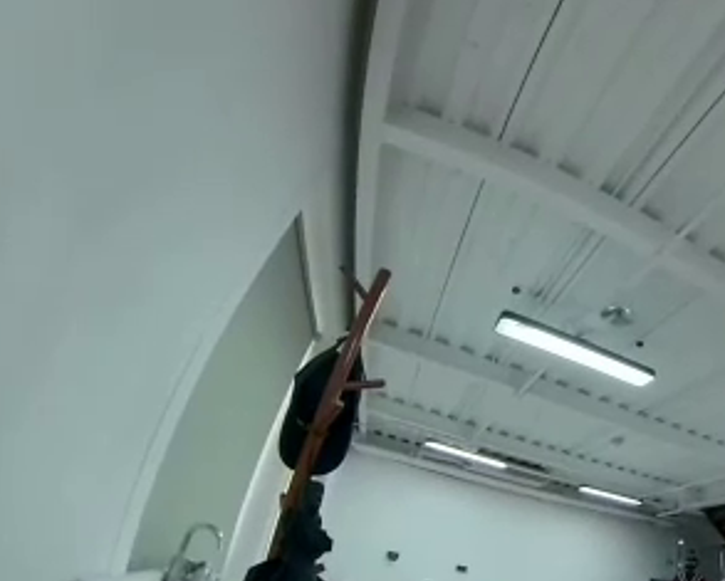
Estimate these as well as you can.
proximity winner pixel (580, 292) vs the coat stand at (315, 441):
coat stand at (315, 441)
range the coat stand at (315, 441) to pixel (580, 292) (m):
2.2
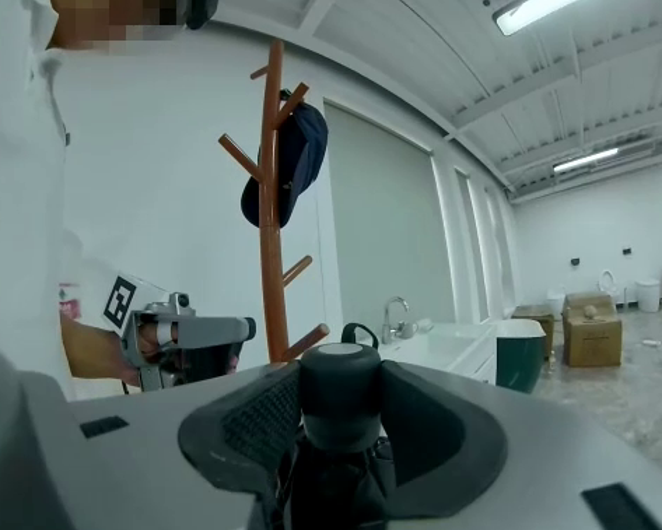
proximity winner pixel (412, 347) vs the coat stand at (269, 207):
coat stand at (269, 207)
range the coat stand at (269, 207) to pixel (412, 347) (m):
1.2
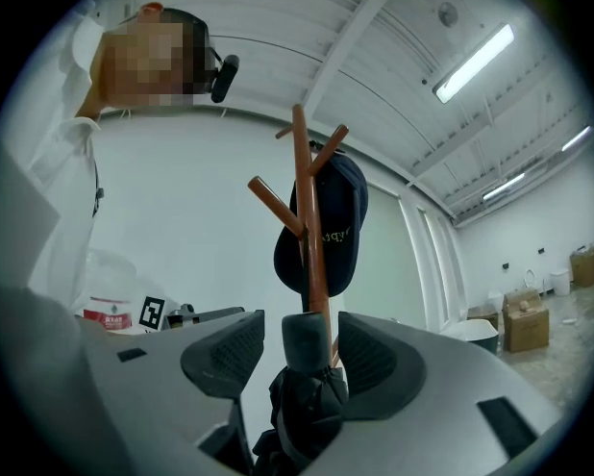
proximity winner the dark navy cloth cap at (337, 234) vs pixel (374, 293):
dark navy cloth cap at (337, 234)
range pixel (287, 105) to the dark navy cloth cap at (337, 234) (m):
1.6
